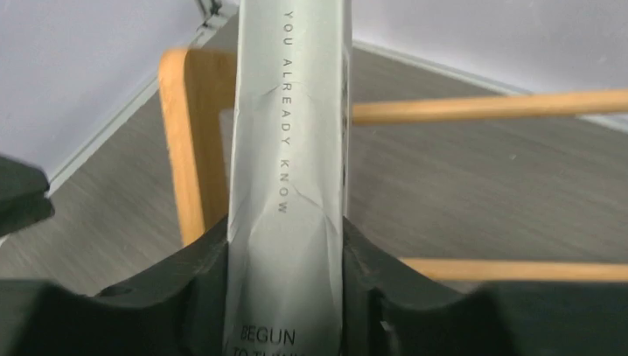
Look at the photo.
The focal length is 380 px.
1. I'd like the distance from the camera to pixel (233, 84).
17.9 centimeters
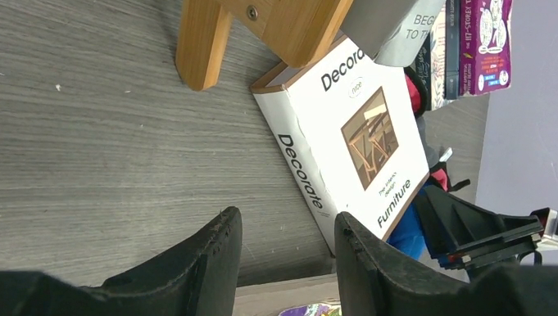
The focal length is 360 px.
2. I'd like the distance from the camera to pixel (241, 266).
29.7 centimeters
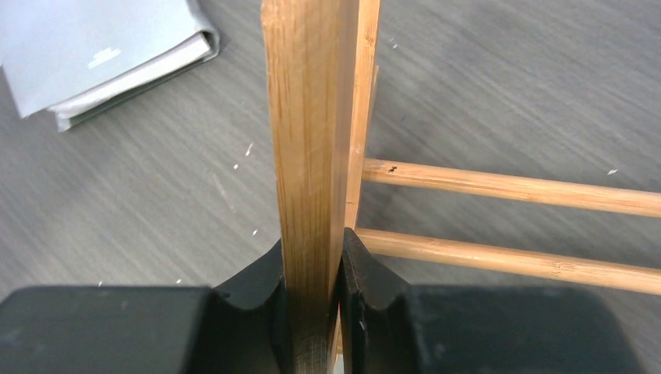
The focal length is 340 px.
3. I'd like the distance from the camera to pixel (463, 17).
26.8 centimeters
